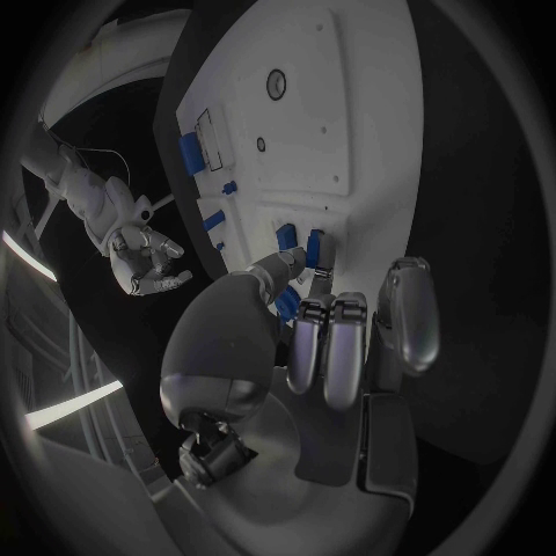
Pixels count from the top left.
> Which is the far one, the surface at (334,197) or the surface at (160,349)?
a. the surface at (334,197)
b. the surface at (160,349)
b
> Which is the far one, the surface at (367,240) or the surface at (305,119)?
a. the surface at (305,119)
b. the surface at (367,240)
b
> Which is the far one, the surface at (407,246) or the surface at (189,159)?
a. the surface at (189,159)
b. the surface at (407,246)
a
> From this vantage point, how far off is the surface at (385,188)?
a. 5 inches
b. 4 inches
b
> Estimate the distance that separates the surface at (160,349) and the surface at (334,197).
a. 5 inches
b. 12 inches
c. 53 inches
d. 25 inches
c
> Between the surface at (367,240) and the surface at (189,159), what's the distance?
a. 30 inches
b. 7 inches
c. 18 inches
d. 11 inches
d
